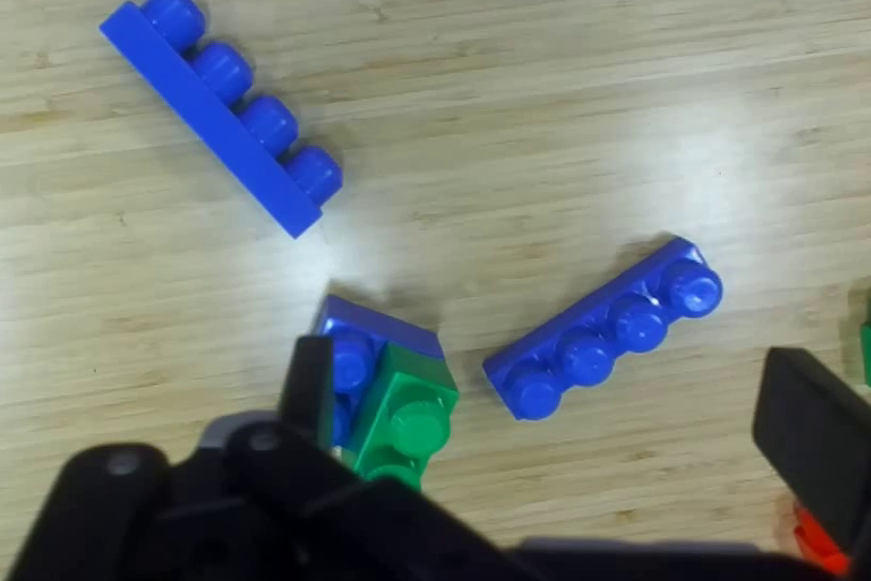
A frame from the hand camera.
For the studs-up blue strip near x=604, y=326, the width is 3.6 centimetres.
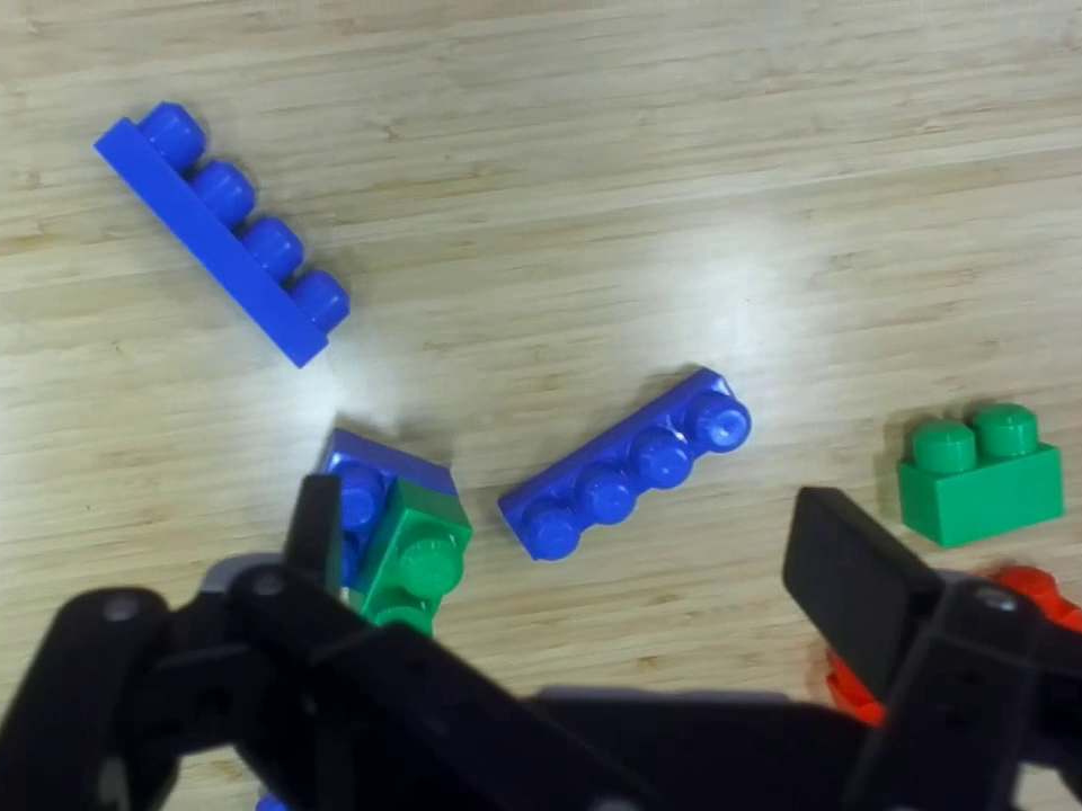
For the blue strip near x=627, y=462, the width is 3.5 centimetres.
